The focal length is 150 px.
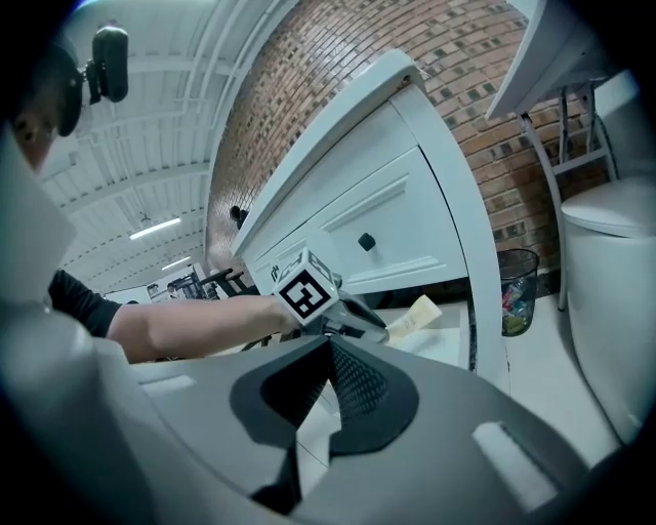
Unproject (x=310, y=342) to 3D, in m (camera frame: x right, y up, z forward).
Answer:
(-0.013, -0.054, 0.095)

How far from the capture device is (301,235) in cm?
42.1

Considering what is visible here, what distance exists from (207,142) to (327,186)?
9.501ft

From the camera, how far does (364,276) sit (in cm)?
33.9

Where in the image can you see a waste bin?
(518, 288)

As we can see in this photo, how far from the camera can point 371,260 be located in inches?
12.42

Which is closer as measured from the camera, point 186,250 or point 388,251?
point 388,251

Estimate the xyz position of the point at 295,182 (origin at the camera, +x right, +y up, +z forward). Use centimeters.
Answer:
(-8.3, 19.3, 34.9)

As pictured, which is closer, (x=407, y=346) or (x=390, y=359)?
(x=390, y=359)

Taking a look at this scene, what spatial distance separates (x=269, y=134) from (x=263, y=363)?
1403 mm

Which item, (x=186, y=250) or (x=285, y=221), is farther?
(x=186, y=250)

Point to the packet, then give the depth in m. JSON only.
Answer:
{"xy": [413, 314], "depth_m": 0.237}

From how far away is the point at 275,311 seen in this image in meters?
0.23

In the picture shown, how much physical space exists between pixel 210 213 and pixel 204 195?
566 mm

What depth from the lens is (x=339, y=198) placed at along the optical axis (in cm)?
29.9

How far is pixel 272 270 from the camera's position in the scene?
2.059ft

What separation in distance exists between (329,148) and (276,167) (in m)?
0.98

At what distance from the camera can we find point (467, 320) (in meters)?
0.21

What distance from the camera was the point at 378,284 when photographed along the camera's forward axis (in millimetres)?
317
